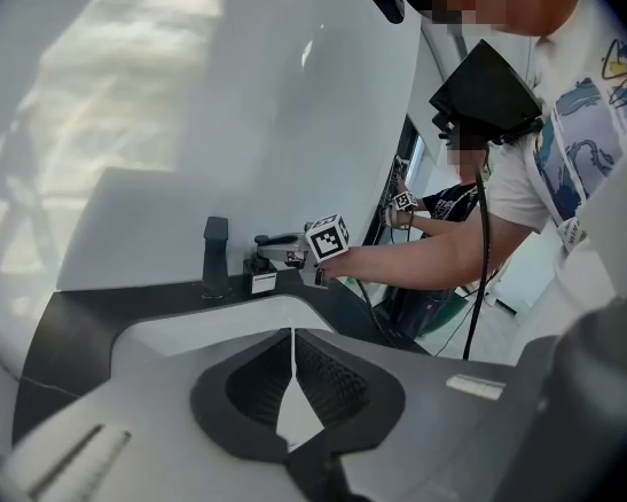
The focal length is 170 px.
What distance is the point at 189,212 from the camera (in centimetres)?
30.2

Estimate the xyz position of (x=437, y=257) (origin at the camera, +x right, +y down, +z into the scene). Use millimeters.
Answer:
(241, 13, 305)

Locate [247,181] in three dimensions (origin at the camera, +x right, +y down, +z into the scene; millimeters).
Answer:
(-148, -158, 355)

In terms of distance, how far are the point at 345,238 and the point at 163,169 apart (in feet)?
1.242

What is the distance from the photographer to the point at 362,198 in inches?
26.71

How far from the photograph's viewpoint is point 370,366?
0.065 m

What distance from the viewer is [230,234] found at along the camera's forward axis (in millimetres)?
392

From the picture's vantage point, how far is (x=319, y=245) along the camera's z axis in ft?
1.110

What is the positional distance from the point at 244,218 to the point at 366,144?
0.486 m

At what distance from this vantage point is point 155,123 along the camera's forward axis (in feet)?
0.596

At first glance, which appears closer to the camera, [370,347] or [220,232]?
[370,347]

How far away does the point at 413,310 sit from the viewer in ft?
2.592

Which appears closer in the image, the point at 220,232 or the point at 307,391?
the point at 307,391

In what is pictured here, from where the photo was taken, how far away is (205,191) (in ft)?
1.002

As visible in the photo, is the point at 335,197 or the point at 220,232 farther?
the point at 335,197

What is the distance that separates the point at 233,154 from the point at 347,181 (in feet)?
1.289

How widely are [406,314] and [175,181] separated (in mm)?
1035

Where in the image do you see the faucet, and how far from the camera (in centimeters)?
(216, 256), 29.4 centimeters
